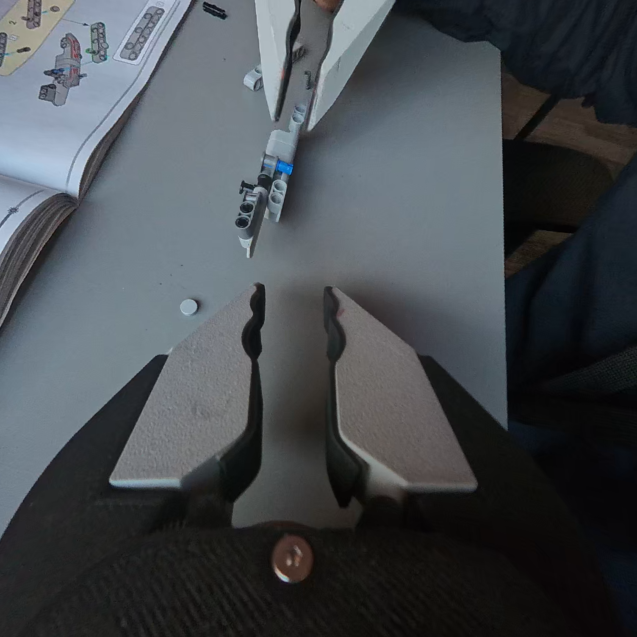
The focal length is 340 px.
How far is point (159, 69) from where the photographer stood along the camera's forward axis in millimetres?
213

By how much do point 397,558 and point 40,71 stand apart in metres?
0.292

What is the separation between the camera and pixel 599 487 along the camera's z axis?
0.168m

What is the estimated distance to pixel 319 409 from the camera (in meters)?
0.157

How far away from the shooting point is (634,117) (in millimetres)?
292

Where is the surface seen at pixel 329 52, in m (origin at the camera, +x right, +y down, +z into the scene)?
(0.004, -0.126, 0.162)

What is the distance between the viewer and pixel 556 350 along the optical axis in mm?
217

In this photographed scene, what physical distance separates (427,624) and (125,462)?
2.22 inches

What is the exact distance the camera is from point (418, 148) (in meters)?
0.228

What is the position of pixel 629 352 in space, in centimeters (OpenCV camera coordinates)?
(14.2, 1.6, 17.0)

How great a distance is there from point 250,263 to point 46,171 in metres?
0.114

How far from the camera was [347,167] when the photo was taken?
21.2 centimetres

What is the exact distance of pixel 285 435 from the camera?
150 mm

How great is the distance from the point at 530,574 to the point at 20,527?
8.2 centimetres

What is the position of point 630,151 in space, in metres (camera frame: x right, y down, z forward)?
(1.227, -0.667, 1.460)

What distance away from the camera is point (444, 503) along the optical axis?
0.062 m

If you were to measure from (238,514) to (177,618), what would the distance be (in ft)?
0.337

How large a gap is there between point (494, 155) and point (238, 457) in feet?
0.838
